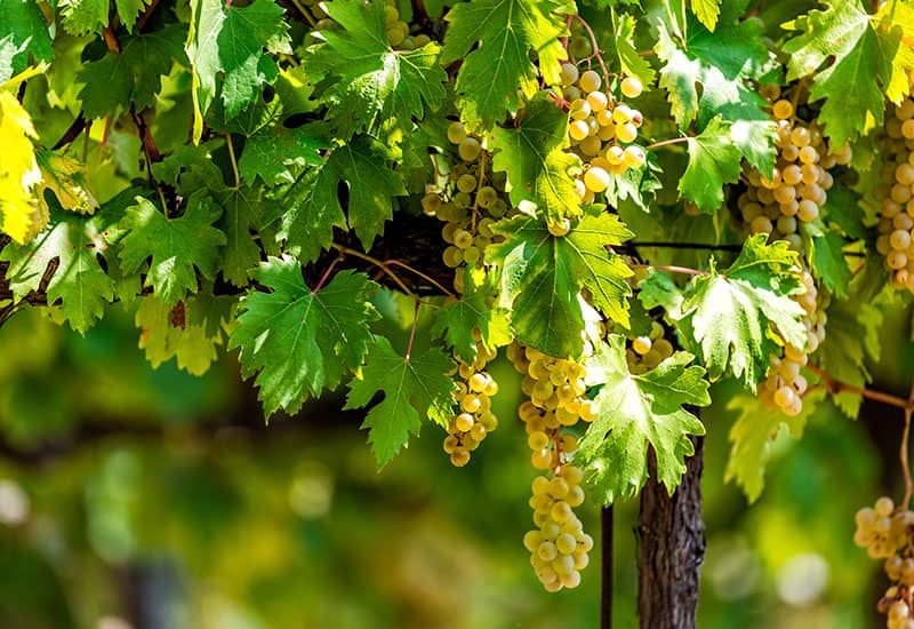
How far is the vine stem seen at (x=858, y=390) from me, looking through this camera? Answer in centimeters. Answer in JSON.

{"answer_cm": 161}

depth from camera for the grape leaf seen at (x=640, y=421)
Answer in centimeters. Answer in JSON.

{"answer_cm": 133}

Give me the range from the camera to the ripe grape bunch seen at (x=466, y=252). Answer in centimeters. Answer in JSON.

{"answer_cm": 134}

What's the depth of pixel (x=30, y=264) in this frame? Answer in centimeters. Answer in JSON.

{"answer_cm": 133}

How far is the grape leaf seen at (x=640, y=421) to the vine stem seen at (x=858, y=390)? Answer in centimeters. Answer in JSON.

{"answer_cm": 35}

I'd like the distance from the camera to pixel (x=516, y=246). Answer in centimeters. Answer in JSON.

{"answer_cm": 128}

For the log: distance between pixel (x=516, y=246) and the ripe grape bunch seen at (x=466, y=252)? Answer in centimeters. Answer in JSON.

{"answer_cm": 7}

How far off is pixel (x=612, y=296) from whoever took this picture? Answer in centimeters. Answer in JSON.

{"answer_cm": 129}

